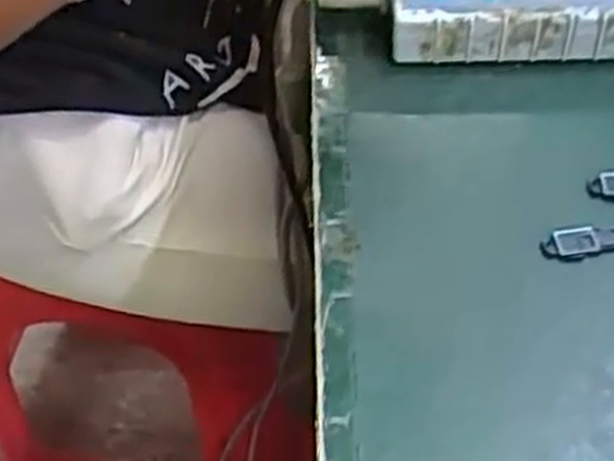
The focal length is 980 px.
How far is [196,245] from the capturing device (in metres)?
0.67

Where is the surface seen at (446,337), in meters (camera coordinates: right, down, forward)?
(0.055, 0.042, 0.383)

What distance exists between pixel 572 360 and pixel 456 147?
124mm

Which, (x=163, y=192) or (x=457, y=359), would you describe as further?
(x=163, y=192)

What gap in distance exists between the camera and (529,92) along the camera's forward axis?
0.48 metres

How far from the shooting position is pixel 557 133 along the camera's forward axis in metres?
0.46

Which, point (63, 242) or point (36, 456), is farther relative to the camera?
point (36, 456)

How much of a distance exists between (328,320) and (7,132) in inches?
13.68

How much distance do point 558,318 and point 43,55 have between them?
397 mm

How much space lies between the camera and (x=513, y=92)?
47.9 centimetres

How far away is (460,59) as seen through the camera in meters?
0.49

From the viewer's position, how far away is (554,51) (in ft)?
1.58

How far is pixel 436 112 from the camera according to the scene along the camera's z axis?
47.0 centimetres

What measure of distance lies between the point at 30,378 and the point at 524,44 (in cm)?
92.8

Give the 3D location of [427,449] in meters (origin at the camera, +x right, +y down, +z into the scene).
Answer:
(0.043, 0.079, 0.348)

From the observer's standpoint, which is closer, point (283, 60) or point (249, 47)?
point (283, 60)

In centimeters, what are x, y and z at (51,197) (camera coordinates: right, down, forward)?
(-16.5, -2.1, 64.7)

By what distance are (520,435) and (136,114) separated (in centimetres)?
40.5

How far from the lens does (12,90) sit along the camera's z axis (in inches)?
25.04

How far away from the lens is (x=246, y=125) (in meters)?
0.71

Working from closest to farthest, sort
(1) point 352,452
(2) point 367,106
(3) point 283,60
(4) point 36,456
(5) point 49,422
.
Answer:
(1) point 352,452, (2) point 367,106, (3) point 283,60, (4) point 36,456, (5) point 49,422

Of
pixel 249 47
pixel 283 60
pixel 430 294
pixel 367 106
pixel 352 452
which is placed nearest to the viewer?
pixel 352 452

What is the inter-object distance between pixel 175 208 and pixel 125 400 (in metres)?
0.60
